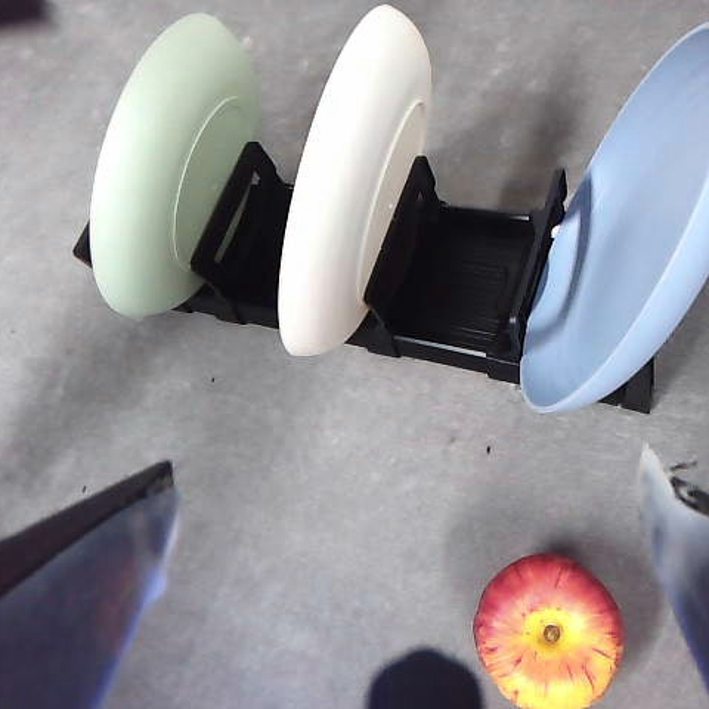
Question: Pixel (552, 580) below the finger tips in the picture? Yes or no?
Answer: Yes.

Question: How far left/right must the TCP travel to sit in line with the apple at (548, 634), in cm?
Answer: Best guess: 6.1 cm to the right.

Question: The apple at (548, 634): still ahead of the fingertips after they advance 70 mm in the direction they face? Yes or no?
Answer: Yes

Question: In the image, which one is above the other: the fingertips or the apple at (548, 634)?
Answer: In the image, the fingertips are above the apple at (548, 634).

